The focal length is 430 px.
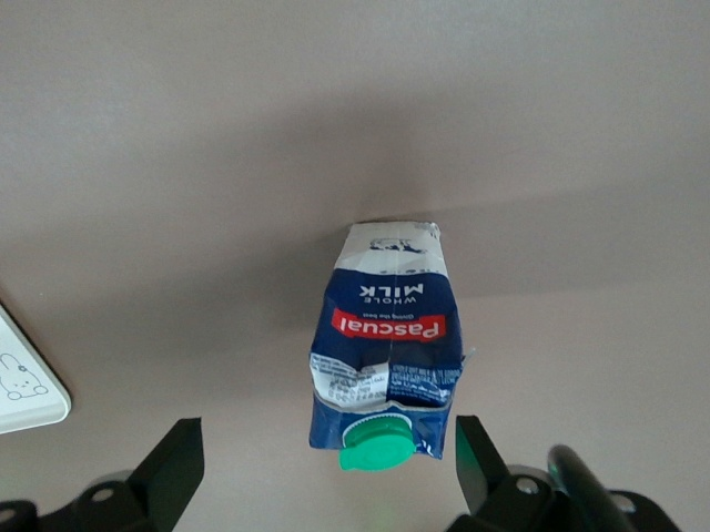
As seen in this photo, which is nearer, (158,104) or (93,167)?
(158,104)

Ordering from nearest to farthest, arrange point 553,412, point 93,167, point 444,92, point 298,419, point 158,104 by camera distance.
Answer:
1. point 444,92
2. point 158,104
3. point 93,167
4. point 553,412
5. point 298,419

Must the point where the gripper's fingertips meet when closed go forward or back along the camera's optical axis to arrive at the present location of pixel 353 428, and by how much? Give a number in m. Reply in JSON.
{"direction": "forward", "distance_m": 0.025}

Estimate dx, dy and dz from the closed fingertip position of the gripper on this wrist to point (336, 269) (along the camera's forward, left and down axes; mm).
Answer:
(105, 2, -58)

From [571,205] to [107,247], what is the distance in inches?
16.39

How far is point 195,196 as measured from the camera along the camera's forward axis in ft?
1.22

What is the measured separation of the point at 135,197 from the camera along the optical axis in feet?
1.25

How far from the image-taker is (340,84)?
319 millimetres

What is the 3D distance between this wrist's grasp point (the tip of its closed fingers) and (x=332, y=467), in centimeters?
39.2

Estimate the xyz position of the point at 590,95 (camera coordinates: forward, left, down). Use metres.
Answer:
(0.303, -0.166, -0.123)

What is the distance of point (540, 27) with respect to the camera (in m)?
0.29

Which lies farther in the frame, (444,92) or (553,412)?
(553,412)

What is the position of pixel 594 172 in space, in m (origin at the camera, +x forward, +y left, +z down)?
(0.326, -0.181, -0.073)

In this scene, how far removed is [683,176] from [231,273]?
1.251 ft

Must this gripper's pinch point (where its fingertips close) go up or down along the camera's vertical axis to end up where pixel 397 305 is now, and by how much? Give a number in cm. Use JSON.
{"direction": "up", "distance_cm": 4.0}

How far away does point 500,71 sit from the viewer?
303mm

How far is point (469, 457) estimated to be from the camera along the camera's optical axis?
0.13 m

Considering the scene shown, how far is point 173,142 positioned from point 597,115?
329 mm

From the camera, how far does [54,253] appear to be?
417 mm

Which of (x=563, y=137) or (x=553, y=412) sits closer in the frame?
(x=563, y=137)

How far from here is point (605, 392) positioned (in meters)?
0.42

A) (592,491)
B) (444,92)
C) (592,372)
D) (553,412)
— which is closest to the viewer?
(592,491)

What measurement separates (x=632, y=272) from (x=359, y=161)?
9.71 inches

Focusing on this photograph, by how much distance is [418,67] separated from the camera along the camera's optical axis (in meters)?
0.31

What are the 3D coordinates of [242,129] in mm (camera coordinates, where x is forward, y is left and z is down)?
(342, 92, -111)

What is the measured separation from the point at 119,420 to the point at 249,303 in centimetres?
25.8

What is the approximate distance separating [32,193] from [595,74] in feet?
1.57
